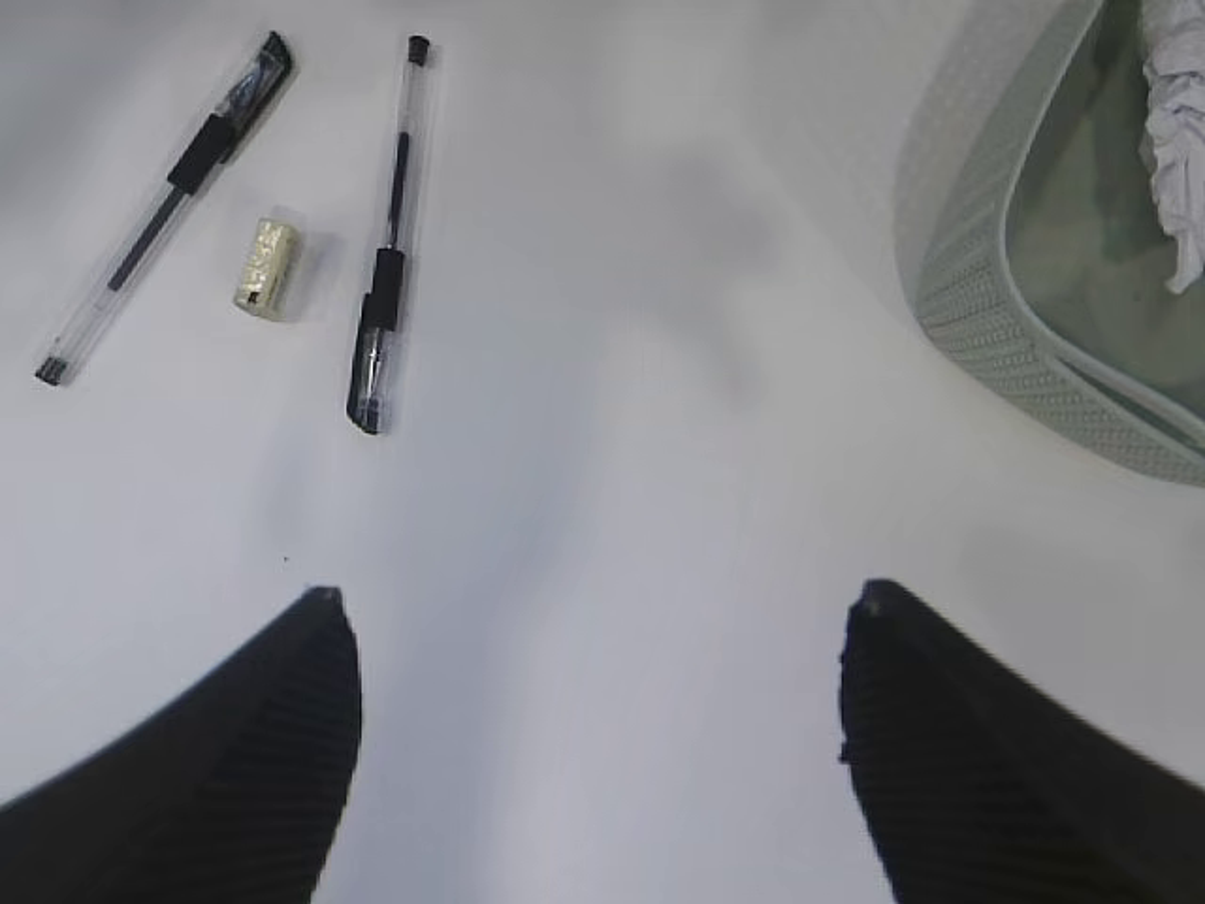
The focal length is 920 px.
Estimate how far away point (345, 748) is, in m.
0.112
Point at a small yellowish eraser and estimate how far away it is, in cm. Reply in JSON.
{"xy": [273, 245], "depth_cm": 32.3}
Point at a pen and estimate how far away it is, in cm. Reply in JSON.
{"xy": [266, 74], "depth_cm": 34.6}
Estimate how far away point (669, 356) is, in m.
0.353
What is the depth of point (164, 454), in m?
0.334
